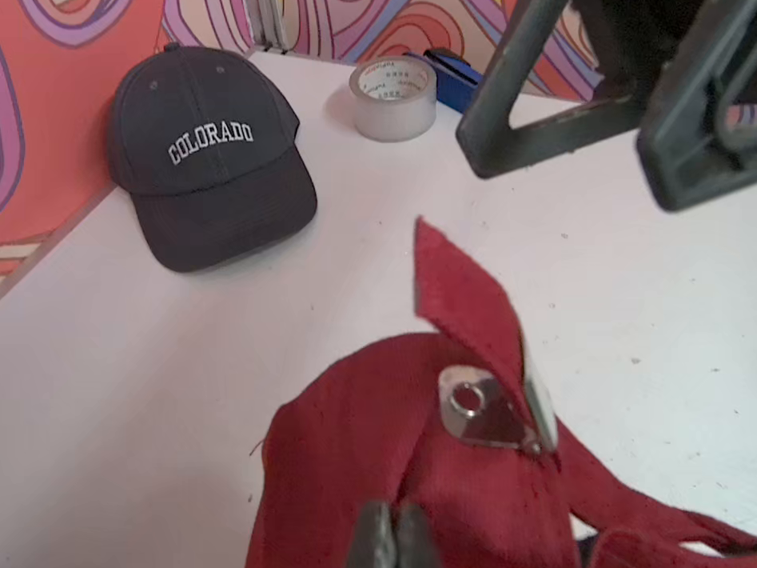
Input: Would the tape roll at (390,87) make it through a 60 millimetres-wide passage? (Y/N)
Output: N
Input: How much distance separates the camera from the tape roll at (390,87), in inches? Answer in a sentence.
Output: The estimated depth of the tape roll at (390,87) from the camera is 24.7 inches.
